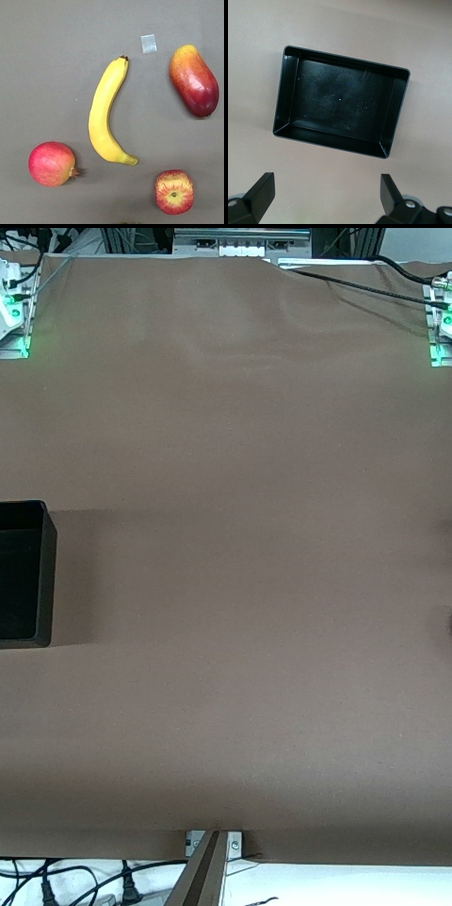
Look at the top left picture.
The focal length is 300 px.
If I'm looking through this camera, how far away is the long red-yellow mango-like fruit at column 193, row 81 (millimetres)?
477 mm
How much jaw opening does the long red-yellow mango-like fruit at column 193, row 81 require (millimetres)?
63 mm
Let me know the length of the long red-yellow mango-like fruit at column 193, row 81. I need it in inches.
4.5 in
